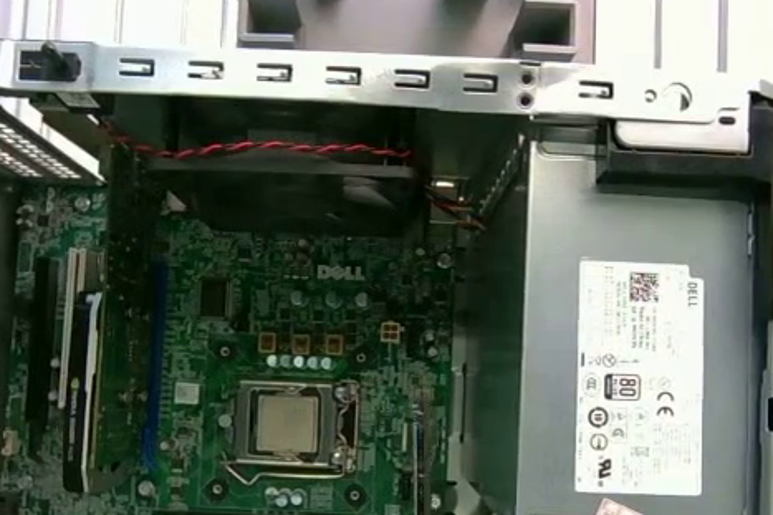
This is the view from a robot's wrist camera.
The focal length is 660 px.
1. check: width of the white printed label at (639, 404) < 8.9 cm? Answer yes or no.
Yes.
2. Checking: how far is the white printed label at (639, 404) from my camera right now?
21.9 cm.
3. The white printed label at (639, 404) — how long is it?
7.7 cm.
